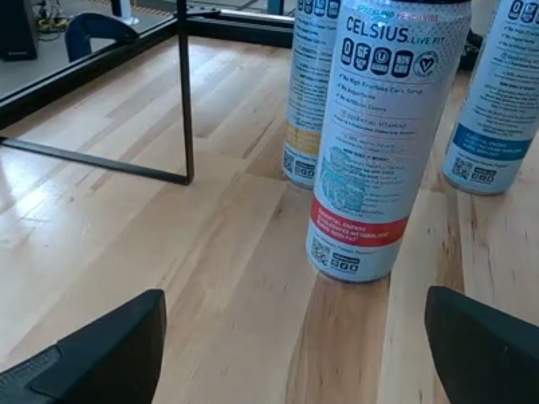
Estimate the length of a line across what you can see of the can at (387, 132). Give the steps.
True size ≈ 5.2 cm
Edges: (324, 122), (432, 139)
Size in the image = sqrt((432 - 324)^2 + (139 - 122)^2) = 109 px
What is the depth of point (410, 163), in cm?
21.3
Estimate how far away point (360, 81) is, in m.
0.192
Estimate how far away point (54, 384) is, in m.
0.062
